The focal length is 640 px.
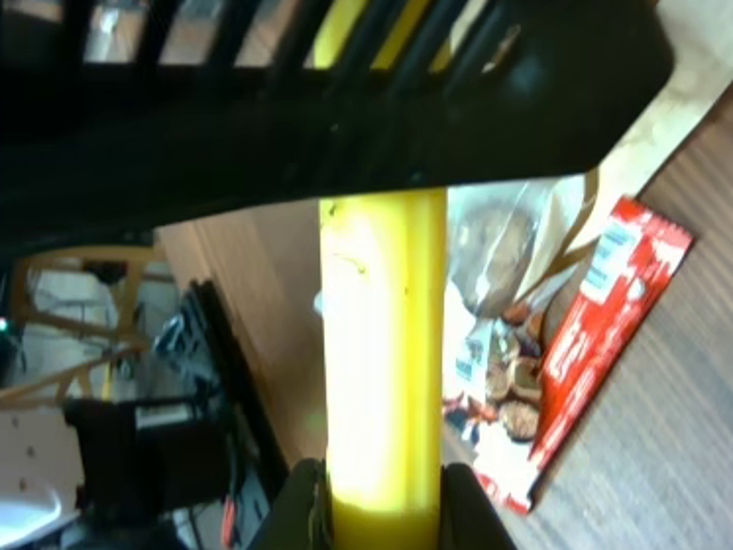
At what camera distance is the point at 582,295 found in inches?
10.57

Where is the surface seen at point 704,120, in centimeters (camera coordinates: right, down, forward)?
(13.0, -5.9, 23.6)

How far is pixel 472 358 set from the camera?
0.280 metres

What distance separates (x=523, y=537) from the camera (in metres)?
0.307

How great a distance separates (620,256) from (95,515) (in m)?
0.328

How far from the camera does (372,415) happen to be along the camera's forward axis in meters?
0.073

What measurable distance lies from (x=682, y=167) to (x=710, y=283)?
46 mm

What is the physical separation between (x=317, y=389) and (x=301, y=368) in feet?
0.079

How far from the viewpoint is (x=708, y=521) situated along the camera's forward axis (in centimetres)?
23.8

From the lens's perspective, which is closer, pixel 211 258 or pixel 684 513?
pixel 684 513

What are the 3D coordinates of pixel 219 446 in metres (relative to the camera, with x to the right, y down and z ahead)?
(-0.105, 0.123, 0.465)

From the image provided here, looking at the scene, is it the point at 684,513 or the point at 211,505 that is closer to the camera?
the point at 684,513

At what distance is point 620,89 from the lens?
0.061 m

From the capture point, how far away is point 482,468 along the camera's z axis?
12.33 inches

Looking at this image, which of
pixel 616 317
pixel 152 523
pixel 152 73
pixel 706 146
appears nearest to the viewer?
pixel 152 73

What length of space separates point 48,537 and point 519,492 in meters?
0.280

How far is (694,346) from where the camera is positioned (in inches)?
9.52

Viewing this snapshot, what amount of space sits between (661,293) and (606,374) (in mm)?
44

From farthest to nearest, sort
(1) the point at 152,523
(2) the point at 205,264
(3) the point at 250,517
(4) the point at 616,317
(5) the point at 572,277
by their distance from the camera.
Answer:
(2) the point at 205,264
(3) the point at 250,517
(1) the point at 152,523
(5) the point at 572,277
(4) the point at 616,317

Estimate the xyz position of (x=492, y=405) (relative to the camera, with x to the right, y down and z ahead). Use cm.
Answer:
(5.6, 5.8, 28.2)

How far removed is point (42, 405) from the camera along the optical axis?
0.375 m

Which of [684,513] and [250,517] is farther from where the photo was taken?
[250,517]

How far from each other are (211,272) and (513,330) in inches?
13.95
